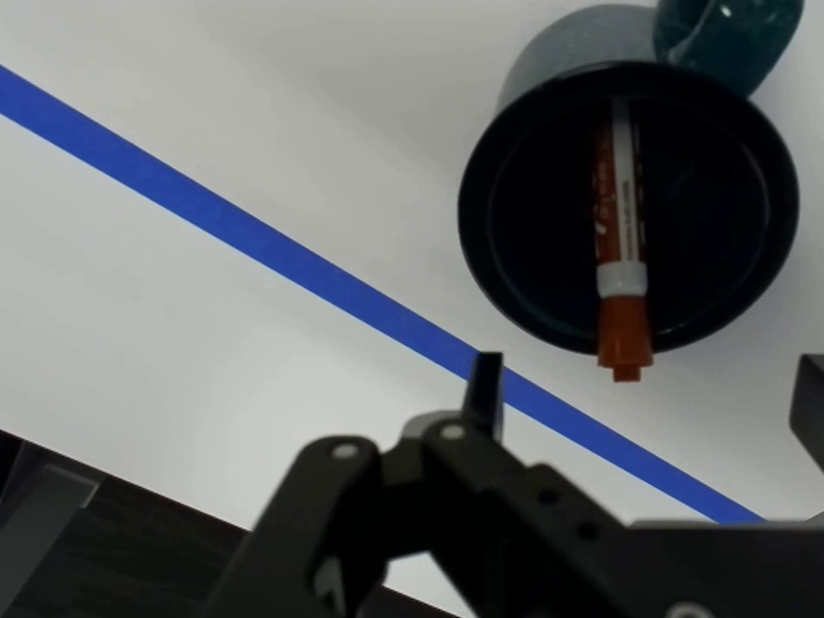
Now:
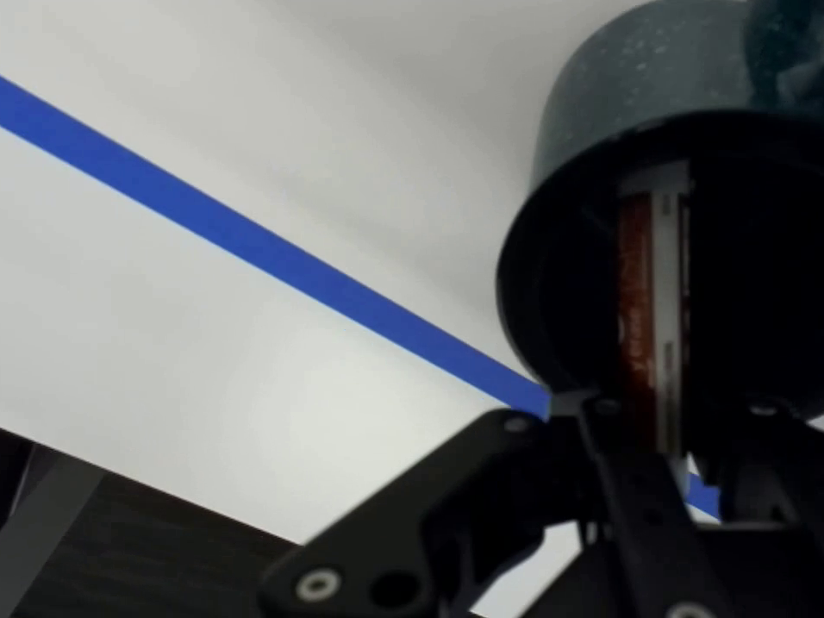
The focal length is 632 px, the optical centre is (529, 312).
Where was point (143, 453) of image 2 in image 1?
[141, 451]
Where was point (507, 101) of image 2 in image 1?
[469, 108]
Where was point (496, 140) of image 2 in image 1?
[462, 141]
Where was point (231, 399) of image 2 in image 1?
[227, 391]
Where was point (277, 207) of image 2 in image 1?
[277, 204]
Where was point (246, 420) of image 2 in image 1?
[241, 411]
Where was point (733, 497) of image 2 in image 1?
on the gripper
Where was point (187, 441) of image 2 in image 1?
[184, 436]
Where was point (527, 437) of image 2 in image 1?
on the gripper
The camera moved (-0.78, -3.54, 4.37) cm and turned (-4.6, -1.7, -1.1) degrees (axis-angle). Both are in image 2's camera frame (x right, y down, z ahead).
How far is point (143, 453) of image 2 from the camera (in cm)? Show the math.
In image 1: (141, 451)
Lens distortion: small
Without the rotation = (141, 451) rotated by (4.6, 1.7, 1.1) degrees = (169, 390)
Disparity in y = 390 - 453 = -63 px
Pixels from centre = 390 - 312 = 78 px
Depth = (focal length · move down - pixels from centre · move ahead) / disparity = (632 · (-3.54) - 78 · 4.37) / (-63) = (-2237.28 - 340.86) / (-63) = -2578.14 / (-63) = 40.9 cm
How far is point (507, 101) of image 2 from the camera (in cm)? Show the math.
In image 1: (469, 108)
Lens distortion: small
Without the rotation = (469, 108) rotated by (4.6, 1.7, 1.1) degrees = (491, 50)
Disparity in y = 50 - 101 = -51 px
Pixels from centre = 50 - 312 = -262 px
Depth = (focal length · move down - pixels from centre · move ahead) / disparity = (632 · (-3.54) - (-262) · 4.37) / (-51) = (-2237.28 - (-1144.94)) / (-51) = -1092.34 / (-51) = 21.4 cm
